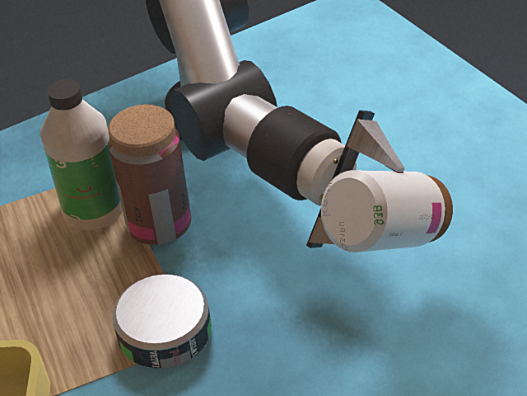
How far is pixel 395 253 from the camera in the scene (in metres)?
0.924

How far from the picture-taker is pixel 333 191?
0.777 metres

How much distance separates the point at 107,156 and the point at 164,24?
0.150 meters

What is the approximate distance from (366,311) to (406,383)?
3.30 inches

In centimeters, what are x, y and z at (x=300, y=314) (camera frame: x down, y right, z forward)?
(10.6, 3.4, 87.7)

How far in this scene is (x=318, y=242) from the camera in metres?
0.844

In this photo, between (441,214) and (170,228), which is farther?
(170,228)

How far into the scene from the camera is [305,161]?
0.833 m

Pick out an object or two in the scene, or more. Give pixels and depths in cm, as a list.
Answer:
- jar (150, 174): 87.6 cm

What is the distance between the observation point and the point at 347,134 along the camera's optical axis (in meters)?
1.054

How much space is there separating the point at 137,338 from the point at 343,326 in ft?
0.607

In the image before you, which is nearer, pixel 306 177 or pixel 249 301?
pixel 306 177

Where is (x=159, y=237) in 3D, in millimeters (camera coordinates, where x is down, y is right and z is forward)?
(38, -101, 933)

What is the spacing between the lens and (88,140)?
0.897m

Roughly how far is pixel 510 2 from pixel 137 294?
1.841 meters

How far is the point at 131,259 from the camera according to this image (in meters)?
0.936

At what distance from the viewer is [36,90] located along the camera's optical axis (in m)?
2.287

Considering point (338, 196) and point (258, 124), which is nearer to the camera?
point (338, 196)
